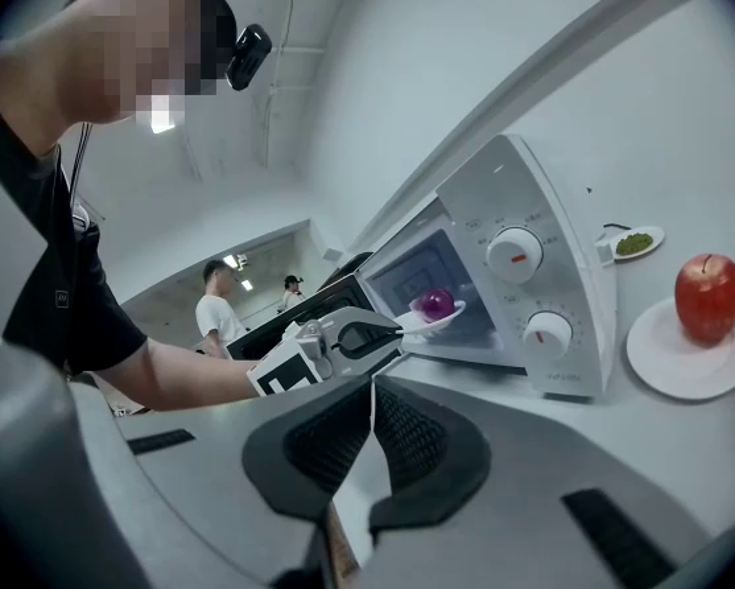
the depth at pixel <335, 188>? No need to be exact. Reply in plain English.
Maybe 211 cm.
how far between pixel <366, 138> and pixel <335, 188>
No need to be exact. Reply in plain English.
That's roughly 81 cm.
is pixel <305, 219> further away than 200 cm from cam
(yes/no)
Yes.
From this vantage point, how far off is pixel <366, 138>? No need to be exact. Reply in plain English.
About 138 cm.
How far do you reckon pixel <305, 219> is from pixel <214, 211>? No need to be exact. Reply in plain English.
Roughly 121 cm.
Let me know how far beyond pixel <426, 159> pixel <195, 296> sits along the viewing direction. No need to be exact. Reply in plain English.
Around 228 cm deeper.
